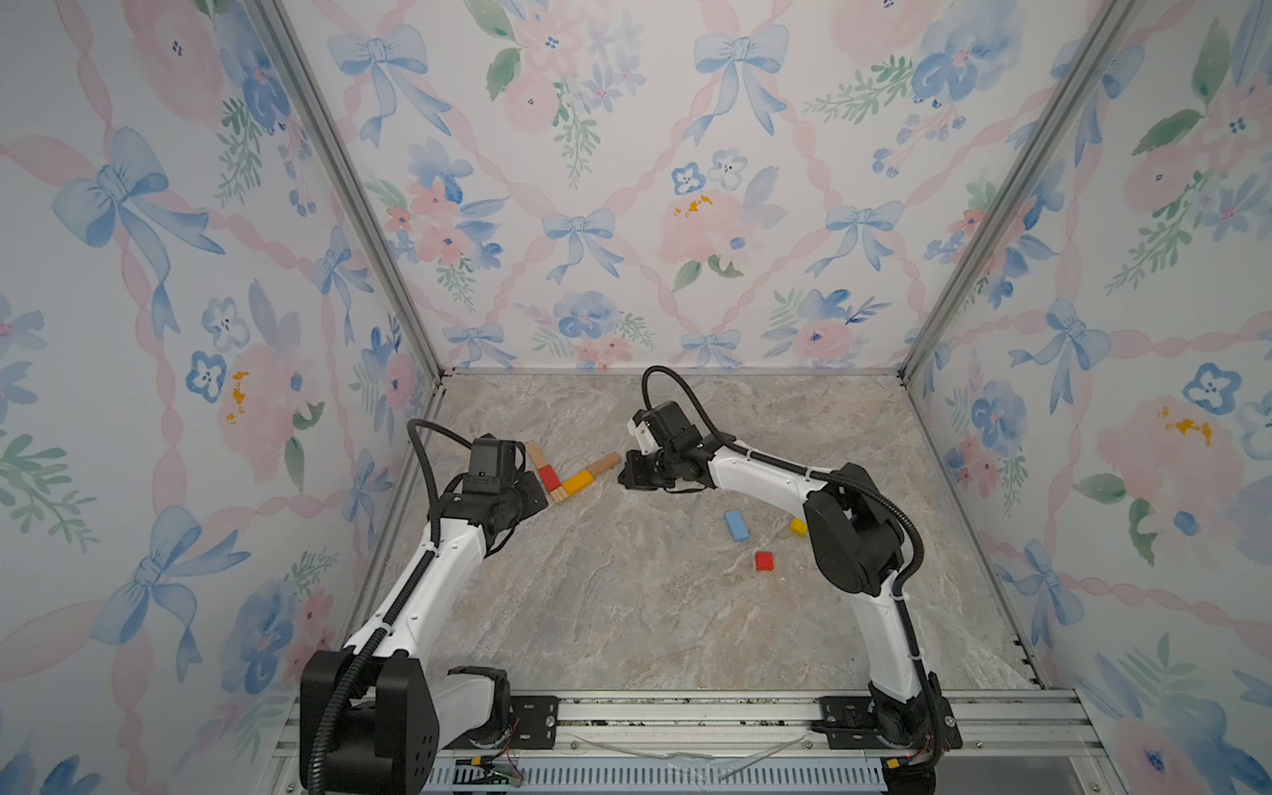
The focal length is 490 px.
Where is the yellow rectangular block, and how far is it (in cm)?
(579, 481), 102.7 cm
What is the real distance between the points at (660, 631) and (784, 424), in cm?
54.5
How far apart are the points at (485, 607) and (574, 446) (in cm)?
37.2
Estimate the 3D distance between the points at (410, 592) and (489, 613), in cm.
43.0
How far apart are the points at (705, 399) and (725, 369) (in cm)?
13.3
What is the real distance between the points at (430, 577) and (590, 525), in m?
0.488
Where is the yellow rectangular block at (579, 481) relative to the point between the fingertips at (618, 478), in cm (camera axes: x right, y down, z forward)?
-8.5, 1.4, 6.7
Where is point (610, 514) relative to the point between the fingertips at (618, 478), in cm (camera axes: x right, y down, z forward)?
-1.7, 7.5, 2.8
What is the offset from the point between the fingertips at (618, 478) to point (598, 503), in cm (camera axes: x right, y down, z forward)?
-4.3, 5.5, 4.4
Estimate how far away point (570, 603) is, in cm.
87.8
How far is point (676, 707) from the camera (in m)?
0.782
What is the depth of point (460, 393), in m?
1.204
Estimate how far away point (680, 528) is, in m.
0.970
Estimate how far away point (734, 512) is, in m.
0.988
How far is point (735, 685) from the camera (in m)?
0.797
